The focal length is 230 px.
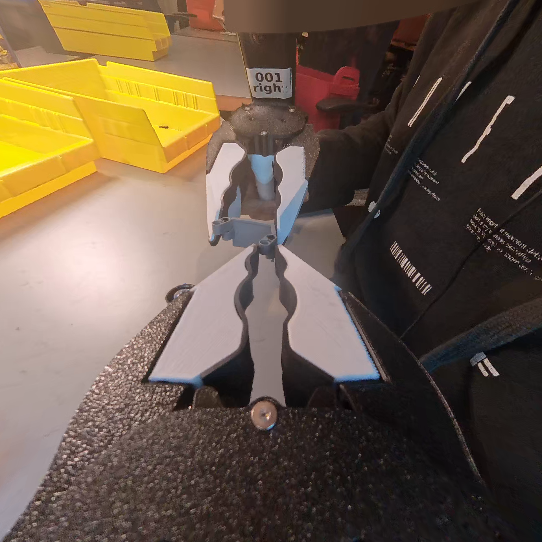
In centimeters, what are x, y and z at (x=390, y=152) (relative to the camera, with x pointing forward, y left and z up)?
(24.7, -12.9, 12.9)

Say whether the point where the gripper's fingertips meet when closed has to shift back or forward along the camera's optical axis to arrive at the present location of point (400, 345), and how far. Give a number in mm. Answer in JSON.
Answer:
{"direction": "back", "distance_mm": 79}

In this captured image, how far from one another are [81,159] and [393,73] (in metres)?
3.369

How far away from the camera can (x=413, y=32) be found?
2315mm

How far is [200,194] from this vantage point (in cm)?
37.5

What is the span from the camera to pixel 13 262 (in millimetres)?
254

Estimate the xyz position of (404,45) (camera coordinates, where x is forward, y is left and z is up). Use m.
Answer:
(2.411, -1.417, 2.396)

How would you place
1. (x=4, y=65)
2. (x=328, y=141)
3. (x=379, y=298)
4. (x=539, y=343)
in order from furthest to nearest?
(x=4, y=65)
(x=328, y=141)
(x=379, y=298)
(x=539, y=343)

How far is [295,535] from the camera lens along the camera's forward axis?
3.7 cm

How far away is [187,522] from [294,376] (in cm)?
4.4

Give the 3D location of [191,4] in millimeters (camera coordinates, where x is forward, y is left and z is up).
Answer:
(2187, 767, 2558)

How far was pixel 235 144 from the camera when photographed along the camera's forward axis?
0.672 ft

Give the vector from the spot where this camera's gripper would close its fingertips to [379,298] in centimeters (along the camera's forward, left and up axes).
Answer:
(7.7, -11.0, -4.2)

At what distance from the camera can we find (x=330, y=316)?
0.275ft

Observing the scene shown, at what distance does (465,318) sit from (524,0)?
0.645 feet

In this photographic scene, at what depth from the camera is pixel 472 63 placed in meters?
0.157

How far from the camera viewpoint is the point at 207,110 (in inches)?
18.98

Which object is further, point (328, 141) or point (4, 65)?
point (4, 65)

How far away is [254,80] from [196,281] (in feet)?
0.671

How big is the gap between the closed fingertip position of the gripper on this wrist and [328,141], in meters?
0.242

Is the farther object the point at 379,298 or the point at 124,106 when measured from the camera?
the point at 124,106

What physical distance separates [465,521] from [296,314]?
5.8 cm

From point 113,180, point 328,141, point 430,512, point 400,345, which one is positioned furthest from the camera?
point 113,180

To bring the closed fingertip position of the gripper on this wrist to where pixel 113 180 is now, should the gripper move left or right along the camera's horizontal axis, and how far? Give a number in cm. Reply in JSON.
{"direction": "left", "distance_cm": 26.2}

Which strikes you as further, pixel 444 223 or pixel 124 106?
pixel 124 106

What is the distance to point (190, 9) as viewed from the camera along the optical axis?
86.35 inches

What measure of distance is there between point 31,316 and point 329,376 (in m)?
0.288
